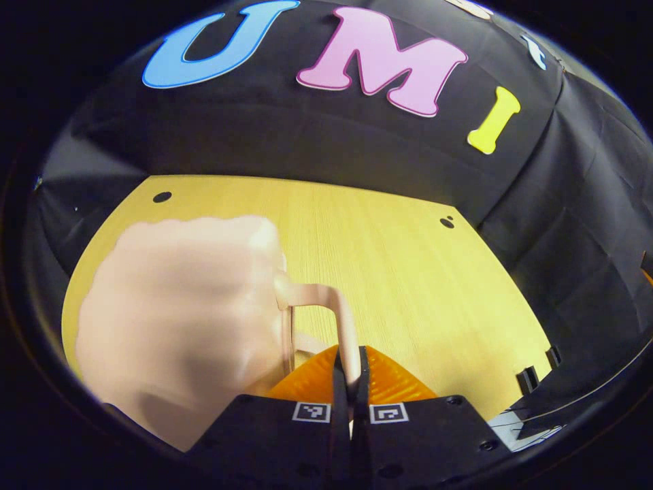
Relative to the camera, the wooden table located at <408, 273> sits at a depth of 0.430 m.
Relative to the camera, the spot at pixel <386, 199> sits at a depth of 0.630 m.
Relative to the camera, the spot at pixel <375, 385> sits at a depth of 0.083 m.
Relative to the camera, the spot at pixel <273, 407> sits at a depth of 0.060 m.
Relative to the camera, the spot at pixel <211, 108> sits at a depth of 0.379 m.
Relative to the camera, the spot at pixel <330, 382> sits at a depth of 0.088 m.
